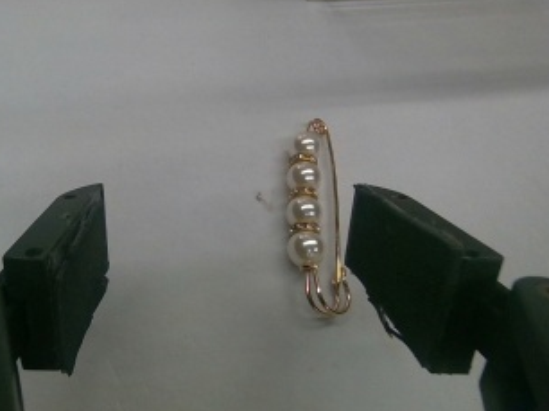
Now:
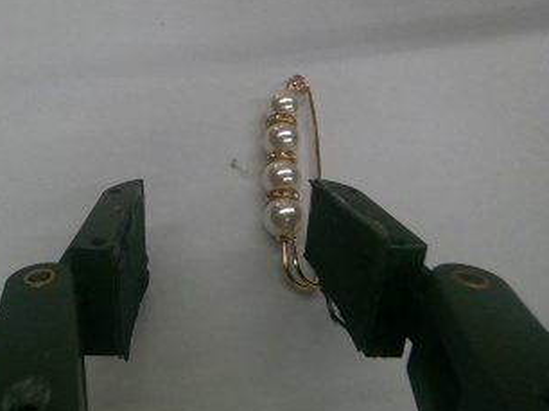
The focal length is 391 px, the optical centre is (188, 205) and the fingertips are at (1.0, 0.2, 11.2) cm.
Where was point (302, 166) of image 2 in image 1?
[322, 201]
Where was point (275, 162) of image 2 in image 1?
[298, 197]
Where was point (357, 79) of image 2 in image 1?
[371, 125]
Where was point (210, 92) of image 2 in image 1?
[237, 129]
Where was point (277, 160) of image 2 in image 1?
[300, 196]
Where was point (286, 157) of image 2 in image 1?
[308, 193]
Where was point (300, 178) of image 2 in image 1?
[321, 213]
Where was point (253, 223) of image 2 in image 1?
[277, 253]
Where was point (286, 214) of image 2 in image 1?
[309, 246]
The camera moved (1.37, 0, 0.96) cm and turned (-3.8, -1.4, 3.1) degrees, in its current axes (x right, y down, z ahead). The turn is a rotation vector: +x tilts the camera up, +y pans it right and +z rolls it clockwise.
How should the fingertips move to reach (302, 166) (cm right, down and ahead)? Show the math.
In image 1: (322, 201)
Lens distortion: small
Without the rotation = (322, 201) rotated by (3.8, 1.4, -3.1) degrees = (332, 167)
Shift in x = 332 - 302 = 30 px
Pixels from centre = 332 - 188 = 144 px
Depth = (focal length * move right - pixels from centre * move ahead) / shift = (391 * 1.37 - 144 * 0.96) / 30 = (535.67 - 138.24) / 30 = 397.43 / 30 = 13.2 cm
Right of the camera = (x - centre x) * depth / focal length = (302 - 188) * 13.2 / 391 = 3.8 cm
Down from the camera = (y - centre y) * depth / focal length = (166 - 205) * 13.2 / 391 = -1.3 cm
Offset = (right, down, depth) - fingertips = (3.8, -1.3, 13.2) - (1.0, 0.2, 11.2) = (2.8, -1.5, 2.0) cm
Between the fingers? no
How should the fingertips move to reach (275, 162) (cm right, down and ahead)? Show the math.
In image 1: (298, 197)
Lens distortion: small
Without the rotation = (298, 197) rotated by (3.8, 1.4, -3.1) degrees = (308, 165)
Shift in x = 308 - 275 = 33 px
Pixels from centre = 308 - 188 = 120 px
Depth = (focal length * move right - pixels from centre * move ahead) / shift = (391 * 1.37 - 120 * 0.96) / 33 = (535.67 - 115.2) / 33 = 420.47 / 33 = 12.7 cm
Right of the camera = (x - centre x) * depth / focal length = (275 - 188) * 12.7 / 391 = 2.8 cm
Down from the camera = (y - centre y) * depth / focal length = (162 - 205) * 12.7 / 391 = -1.4 cm
Offset = (right, down, depth) - fingertips = (2.8, -1.4, 12.7) - (1.0, 0.2, 11.2) = (1.8, -1.6, 1.5) cm
Between the fingers? no
